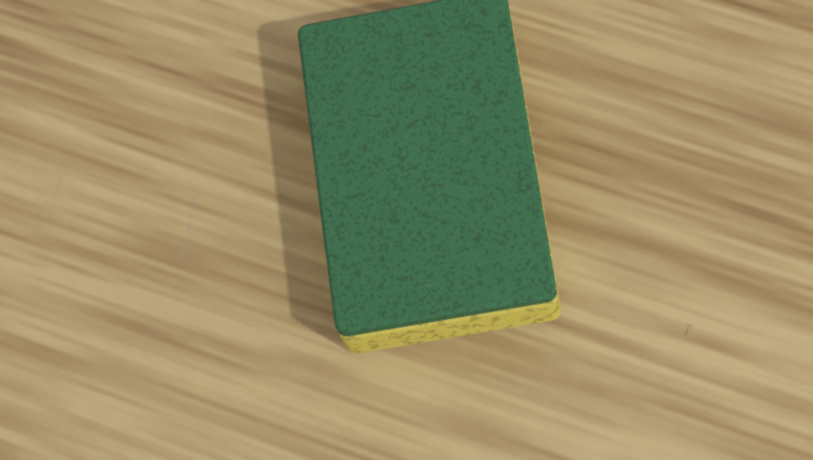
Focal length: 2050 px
Give me the depth of point (335, 177).
606 mm.
Give the depth of the sponge seen at (426, 174) relative to the camera.
602 mm.
Straight-line distance, the sponge seen at (426, 174) to point (754, 247)?
100 mm.
Need depth of point (414, 122) from the camera.
609 mm.
I need to know: is point (754, 247) over 900 mm from the camera?
No.
Along the viewing direction, how far away is point (466, 205)?
598 mm.
